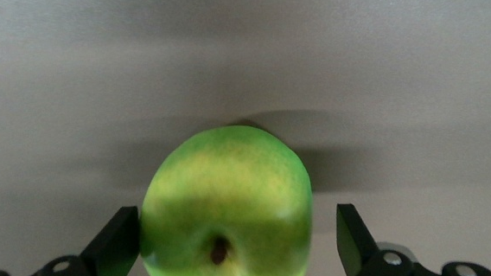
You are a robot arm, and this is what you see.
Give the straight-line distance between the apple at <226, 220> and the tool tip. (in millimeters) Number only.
37
